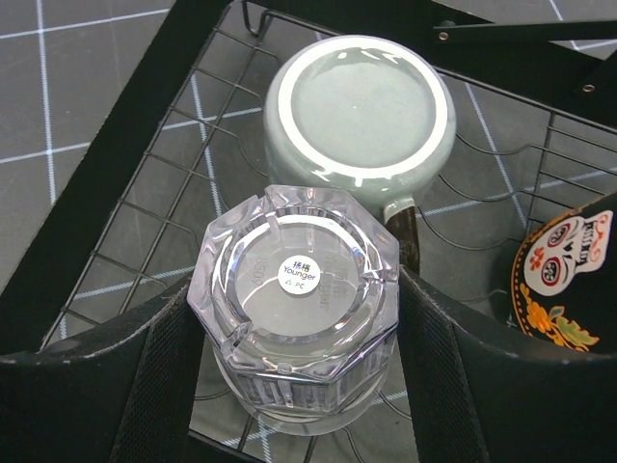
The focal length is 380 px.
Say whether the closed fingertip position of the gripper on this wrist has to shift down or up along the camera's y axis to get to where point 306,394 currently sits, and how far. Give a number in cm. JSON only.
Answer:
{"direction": "down", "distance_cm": 2.8}

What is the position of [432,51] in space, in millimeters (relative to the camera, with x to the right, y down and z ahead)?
(83, -123, 254)

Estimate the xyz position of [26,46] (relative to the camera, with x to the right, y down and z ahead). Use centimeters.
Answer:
(-22.0, -14.5, 29.2)

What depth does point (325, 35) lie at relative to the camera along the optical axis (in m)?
0.299

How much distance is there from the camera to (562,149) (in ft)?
0.922

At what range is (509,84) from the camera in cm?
25.5

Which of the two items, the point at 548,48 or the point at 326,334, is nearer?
the point at 326,334

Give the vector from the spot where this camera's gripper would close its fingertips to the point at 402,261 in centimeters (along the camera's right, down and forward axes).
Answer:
(4.3, -0.6, 1.1)

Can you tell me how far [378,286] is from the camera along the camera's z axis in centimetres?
11.3

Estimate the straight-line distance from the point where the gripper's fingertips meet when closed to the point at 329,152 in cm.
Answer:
5.2

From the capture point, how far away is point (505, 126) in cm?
28.6

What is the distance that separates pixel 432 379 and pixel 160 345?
7.4 cm

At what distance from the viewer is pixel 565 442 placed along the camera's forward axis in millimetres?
56

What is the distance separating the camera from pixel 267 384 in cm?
10.7

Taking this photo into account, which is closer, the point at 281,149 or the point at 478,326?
the point at 478,326

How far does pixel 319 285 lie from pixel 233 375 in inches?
1.41

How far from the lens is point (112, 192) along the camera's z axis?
8.98 inches

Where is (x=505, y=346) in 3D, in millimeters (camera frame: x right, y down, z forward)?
(39, 23, 75)

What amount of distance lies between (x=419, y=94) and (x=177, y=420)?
152mm

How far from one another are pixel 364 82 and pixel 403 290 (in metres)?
0.091

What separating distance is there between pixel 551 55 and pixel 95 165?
27.1 cm

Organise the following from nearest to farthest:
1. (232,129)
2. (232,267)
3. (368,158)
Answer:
(232,267), (368,158), (232,129)

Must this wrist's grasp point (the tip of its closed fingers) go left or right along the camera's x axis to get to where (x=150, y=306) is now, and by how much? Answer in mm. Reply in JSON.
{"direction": "left", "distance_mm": 41}

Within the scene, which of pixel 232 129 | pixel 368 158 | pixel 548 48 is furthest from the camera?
pixel 232 129

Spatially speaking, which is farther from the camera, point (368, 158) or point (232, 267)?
point (368, 158)

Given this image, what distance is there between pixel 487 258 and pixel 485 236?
0.016 meters

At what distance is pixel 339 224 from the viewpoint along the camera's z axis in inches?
4.73
